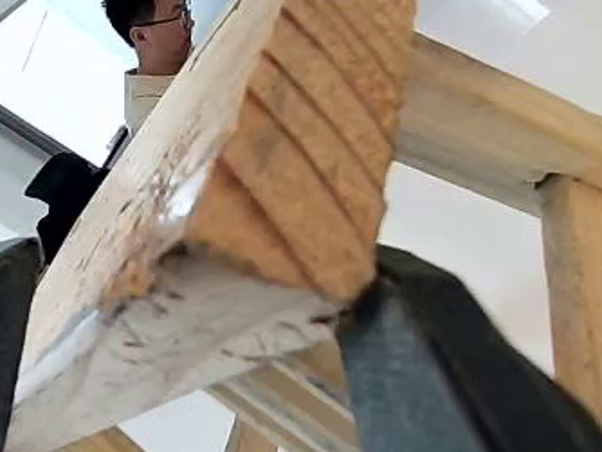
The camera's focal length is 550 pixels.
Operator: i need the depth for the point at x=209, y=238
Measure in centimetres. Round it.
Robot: ~6 centimetres.
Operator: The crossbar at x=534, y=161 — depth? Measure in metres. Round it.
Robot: ~0.16 metres.
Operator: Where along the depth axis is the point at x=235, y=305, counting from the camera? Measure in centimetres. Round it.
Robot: ~7 centimetres.
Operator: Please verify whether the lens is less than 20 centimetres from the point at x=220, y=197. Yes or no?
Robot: Yes.
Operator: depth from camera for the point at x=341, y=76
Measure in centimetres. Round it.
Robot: ~9 centimetres.
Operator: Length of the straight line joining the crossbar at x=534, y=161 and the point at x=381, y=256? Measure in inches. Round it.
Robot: ~3 inches.
